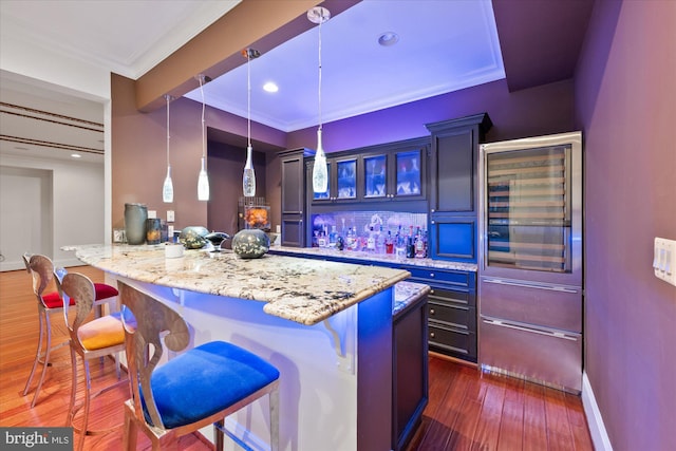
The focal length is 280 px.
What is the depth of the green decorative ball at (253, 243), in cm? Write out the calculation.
Opposite edges: (231, 243), (270, 243)
Real size ≈ 23.8 cm
Size in the image = 270 - 231 = 39 px
Depth = focal length × real size / size in the image = 280 × 23.8 / 39 = 170.9 cm
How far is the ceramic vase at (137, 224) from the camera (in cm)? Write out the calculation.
Opposite edges: (135, 203), (135, 244)
Real size ≈ 40.9 cm
Size in the image = 244 - 203 = 41 px
Depth = focal length × real size / size in the image = 280 × 40.9 / 41 = 279.3 cm
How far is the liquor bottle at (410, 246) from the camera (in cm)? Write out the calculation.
Opposite edges: (410, 235), (410, 258)
Real size ≈ 25.9 cm
Size in the image = 258 - 235 = 23 px
Depth = focal length × real size / size in the image = 280 × 25.9 / 23 = 315.3 cm
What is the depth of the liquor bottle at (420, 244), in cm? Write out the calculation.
Opposite edges: (420, 228), (420, 258)
Real size ≈ 34.2 cm
Size in the image = 258 - 228 = 30 px
Depth = focal length × real size / size in the image = 280 × 34.2 / 30 = 319.2 cm
